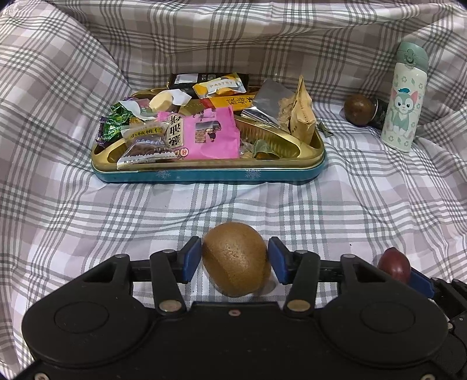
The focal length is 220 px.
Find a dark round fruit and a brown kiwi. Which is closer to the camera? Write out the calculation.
Dark round fruit: pixel (357, 110), depth: about 32.5 cm
Brown kiwi: pixel (235, 259), depth: about 13.9 cm
Comparison: 13.9 < 32.5
Closer: brown kiwi
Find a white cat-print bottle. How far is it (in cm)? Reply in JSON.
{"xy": [404, 98], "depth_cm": 25.0}
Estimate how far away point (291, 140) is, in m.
0.240
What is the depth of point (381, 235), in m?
0.200
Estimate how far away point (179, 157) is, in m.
0.235
